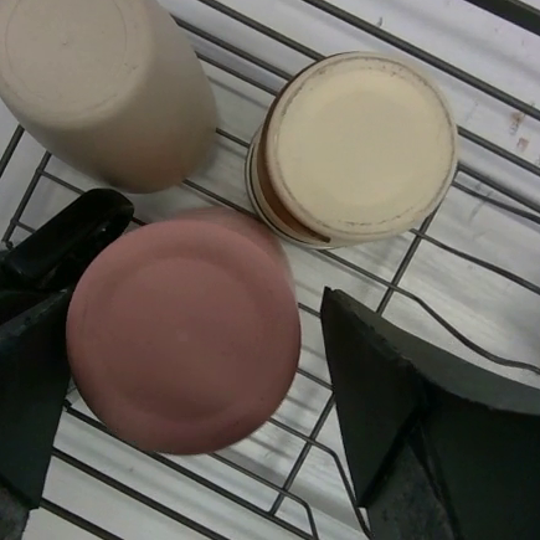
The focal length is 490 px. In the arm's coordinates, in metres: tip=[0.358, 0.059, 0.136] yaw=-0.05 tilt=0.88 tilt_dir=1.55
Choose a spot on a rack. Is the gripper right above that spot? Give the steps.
Rack: at (477, 183)
Where the gripper would land: (197, 325)
Gap right in the picture ≈ 0.146 m
Gap up in the picture ≈ 0.064 m
Picture right, in the arm's axes = (cos(yaw), sin(yaw)) = (cos(-0.05), sin(-0.05)) = (0.999, -0.050)
Picture up, in the arm's axes = (-sin(yaw), cos(yaw)) = (0.050, 0.999)
Move = gap right × picture right + gap up × picture up = 0.146 × (0.999, -0.050) + 0.064 × (0.050, 0.999) = (0.149, 0.057) m
New position = tip + move = (0.358, 0.059) + (0.149, 0.057) = (0.507, 0.116) m
Distance to move = √(0.149² + 0.057²) = 0.160 m
Lined up (within 0.02 m)? 0.160 ≥ 0.02, so no
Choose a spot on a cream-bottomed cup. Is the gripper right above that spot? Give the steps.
Cream-bottomed cup: at (355, 149)
Where the gripper would land: (197, 325)
Gap right in the picture ≈ 0.051 m
Gap up in the picture ≈ 0.057 m
Picture right, in the arm's axes = (cos(yaw), sin(yaw)) = (cos(-0.05), sin(-0.05)) = (0.999, -0.050)
Picture up, in the arm's axes = (-sin(yaw), cos(yaw)) = (0.050, 0.999)
Move = gap right × picture right + gap up × picture up = 0.051 × (0.999, -0.050) + 0.057 × (0.050, 0.999) = (0.054, 0.054) m
New position = tip + move = (0.358, 0.059) + (0.054, 0.054) = (0.412, 0.113) m
Distance to move = √(0.054² + 0.054²) = 0.076 m
Lined up (within 0.02 m)? 0.076 ≥ 0.02, so no
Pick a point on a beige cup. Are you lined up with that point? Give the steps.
Beige cup: at (93, 67)
Where the gripper would land: (197, 325)
Gap right in the picture ≈ -0.030 m
Gap up in the picture ≈ 0.077 m
Picture right, in the arm's axes = (cos(yaw), sin(yaw)) = (cos(-0.05), sin(-0.05)) = (0.999, -0.050)
Picture up, in the arm's axes = (-sin(yaw), cos(yaw)) = (0.050, 0.999)
Move = gap right × picture right + gap up × picture up = -0.030 × (0.999, -0.050) + 0.077 × (0.050, 0.999) = (-0.026, 0.078) m
New position = tip + move = (0.358, 0.059) + (-0.026, 0.078) = (0.332, 0.137) m
Distance to move = √((-0.026)² + 0.078²) = 0.082 m
Lined up (within 0.02 m)? 0.082 ≥ 0.02, so no
